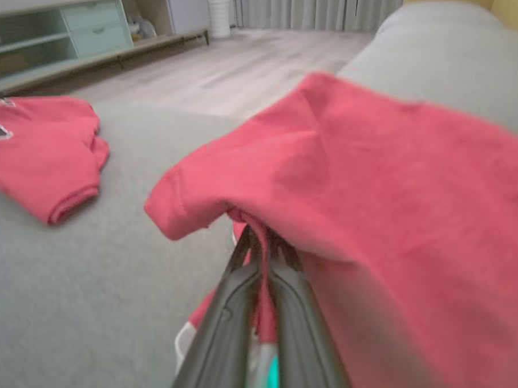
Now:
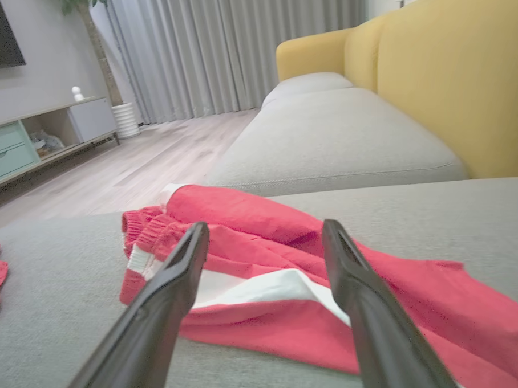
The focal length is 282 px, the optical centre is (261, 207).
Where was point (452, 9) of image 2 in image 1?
out of view
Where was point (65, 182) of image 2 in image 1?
[153, 73]
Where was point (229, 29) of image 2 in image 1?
out of view
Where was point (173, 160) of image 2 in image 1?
[261, 74]
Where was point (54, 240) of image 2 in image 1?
[154, 130]
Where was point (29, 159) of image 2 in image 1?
[123, 42]
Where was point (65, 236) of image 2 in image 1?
[166, 129]
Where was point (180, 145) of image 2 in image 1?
[270, 58]
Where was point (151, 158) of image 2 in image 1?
[238, 66]
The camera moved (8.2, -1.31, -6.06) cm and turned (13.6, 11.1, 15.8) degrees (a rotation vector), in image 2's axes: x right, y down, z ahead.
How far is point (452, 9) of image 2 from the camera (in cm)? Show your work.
Match in image 1: out of view, so can't triangulate
Estimated depth ~ 61.4 cm
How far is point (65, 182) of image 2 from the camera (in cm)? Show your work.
Match in image 1: (153, 73)
Lens distortion: small
With the camera's turn undone = (153, 73) rotated by (-13.6, -11.1, -15.8) degrees = (70, 180)
Parallax in x = 70 - 65 = 5 px, too small to triangulate
Estimated depth ~ 203.3 cm
